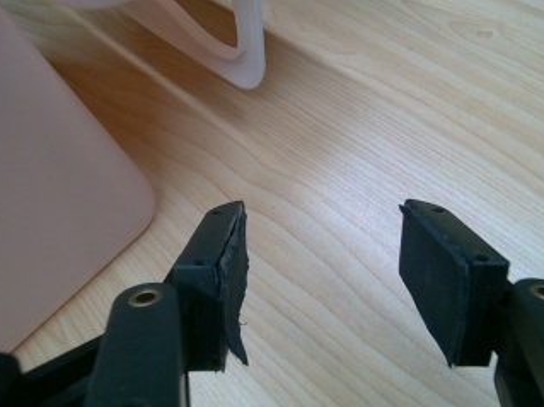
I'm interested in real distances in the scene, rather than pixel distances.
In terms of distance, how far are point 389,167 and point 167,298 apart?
0.520ft

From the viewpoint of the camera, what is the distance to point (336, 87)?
0.752ft

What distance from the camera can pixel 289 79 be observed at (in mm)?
239

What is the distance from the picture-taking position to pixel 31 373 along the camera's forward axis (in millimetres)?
62

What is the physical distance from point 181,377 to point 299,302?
128mm

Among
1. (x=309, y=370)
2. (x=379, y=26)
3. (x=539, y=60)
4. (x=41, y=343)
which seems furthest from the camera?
(x=379, y=26)

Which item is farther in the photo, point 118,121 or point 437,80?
point 118,121

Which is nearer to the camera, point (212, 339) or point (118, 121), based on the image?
point (212, 339)

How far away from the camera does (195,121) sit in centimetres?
23.6

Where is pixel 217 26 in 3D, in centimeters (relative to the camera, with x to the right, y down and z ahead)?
(-4.0, -13.0, 27.4)

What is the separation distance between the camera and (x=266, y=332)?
171mm

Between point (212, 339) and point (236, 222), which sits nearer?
point (212, 339)

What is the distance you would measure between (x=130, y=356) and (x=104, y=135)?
12.9cm

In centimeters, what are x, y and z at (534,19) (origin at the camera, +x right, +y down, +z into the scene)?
(17.0, -11.9, 22.8)

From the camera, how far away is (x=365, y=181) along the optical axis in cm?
19.7

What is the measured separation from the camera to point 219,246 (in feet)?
0.265

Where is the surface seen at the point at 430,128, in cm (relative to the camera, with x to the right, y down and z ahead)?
(9.0, -4.3, 20.5)

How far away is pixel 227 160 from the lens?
0.715ft

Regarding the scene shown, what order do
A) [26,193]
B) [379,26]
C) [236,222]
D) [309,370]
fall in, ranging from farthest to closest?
[379,26]
[309,370]
[26,193]
[236,222]

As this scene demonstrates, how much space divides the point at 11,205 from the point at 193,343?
10.4 centimetres

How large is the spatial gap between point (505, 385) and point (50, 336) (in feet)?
0.648

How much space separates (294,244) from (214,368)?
11.6cm

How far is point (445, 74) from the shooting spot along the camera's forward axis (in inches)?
8.66
